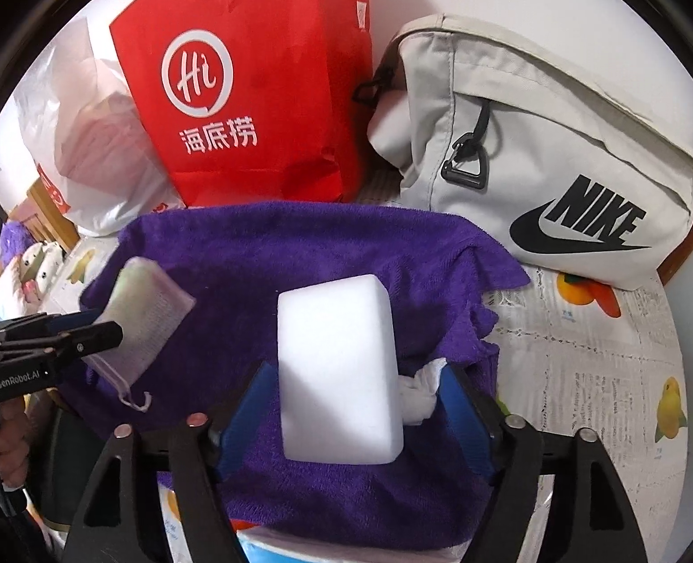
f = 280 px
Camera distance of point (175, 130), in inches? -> 8.0 in
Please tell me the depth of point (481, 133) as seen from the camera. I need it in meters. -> 0.147 m
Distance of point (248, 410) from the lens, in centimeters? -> 7.8 cm
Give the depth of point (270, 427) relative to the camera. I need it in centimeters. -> 13.9 cm
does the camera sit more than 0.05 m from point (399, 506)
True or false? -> True
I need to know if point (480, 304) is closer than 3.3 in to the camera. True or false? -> False
